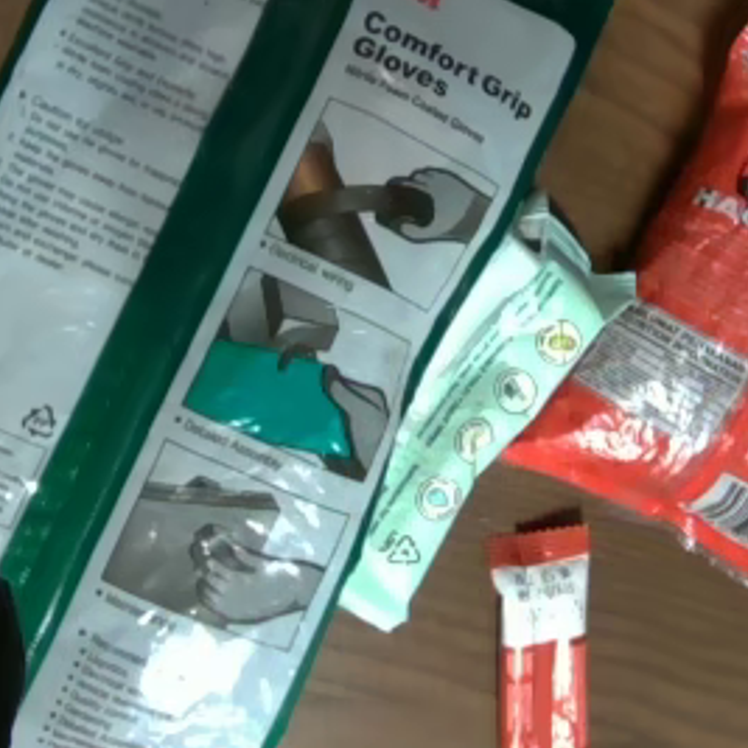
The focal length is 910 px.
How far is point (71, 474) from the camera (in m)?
0.23
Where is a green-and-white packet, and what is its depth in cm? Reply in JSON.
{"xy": [536, 309], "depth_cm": 25.5}
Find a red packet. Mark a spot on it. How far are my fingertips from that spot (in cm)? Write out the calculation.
Where the fingertips would meet: at (386, 631), depth ≈ 9.5 cm
Red packet: at (536, 558), depth ≈ 28.4 cm
Ahead = object depth - fingertip depth = 28.4 - 9.5 = 18.9 cm
Right of the fingertips ≈ 4.5 cm
Down from the fingertips ≈ 4.4 cm
Total distance = √(ahead² + right² + down²) = √(18.9² + 4.5² + 4.4²) = 19.9 cm
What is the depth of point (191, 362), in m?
0.23
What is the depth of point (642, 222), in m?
0.29
